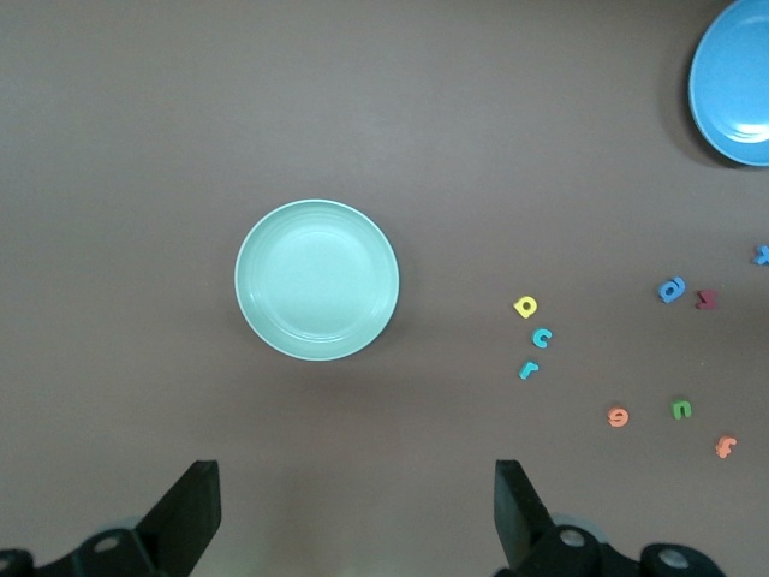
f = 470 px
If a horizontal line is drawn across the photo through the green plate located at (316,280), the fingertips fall below it.
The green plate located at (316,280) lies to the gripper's left.
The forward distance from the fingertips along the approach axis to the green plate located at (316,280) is 43 cm.
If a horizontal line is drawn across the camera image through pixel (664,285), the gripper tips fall below it.
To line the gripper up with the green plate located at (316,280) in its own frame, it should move 8 cm left and 4 cm up.
